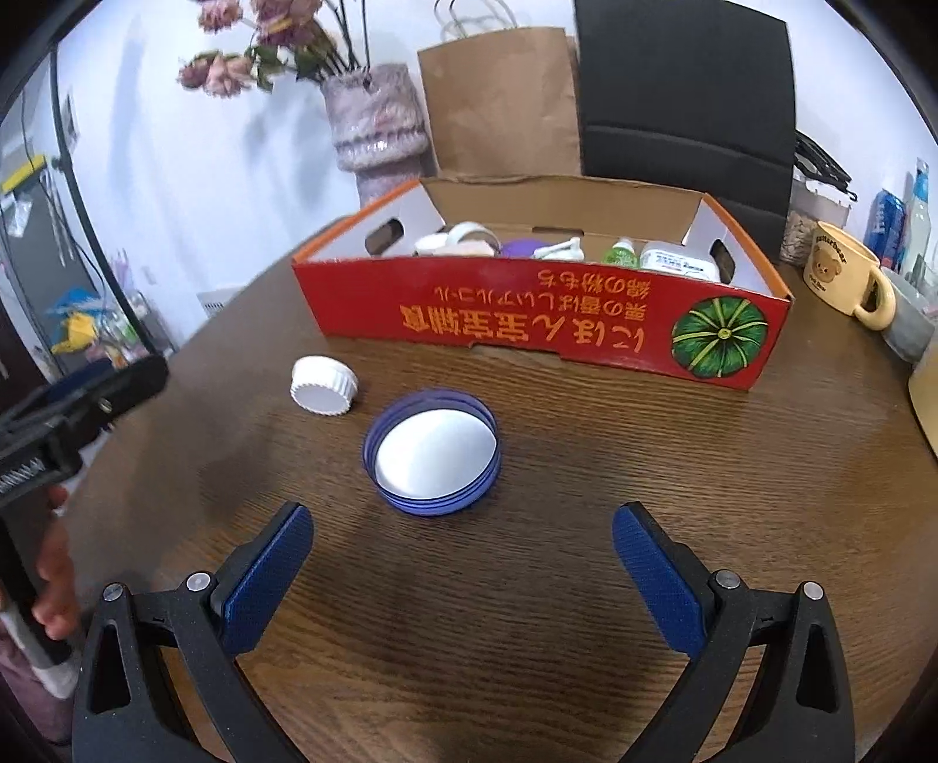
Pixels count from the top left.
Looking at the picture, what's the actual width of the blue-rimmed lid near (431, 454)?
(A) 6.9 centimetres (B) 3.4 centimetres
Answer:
(A) 6.9 centimetres
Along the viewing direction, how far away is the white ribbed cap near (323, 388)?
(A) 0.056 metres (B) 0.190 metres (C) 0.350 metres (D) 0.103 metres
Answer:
(B) 0.190 metres
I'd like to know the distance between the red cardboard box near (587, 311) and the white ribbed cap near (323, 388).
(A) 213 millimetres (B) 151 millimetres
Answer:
(B) 151 millimetres
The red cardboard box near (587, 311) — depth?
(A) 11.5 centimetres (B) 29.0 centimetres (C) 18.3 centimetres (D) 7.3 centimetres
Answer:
(C) 18.3 centimetres
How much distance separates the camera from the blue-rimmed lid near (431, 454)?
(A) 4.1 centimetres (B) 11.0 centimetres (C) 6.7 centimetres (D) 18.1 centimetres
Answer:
(D) 18.1 centimetres
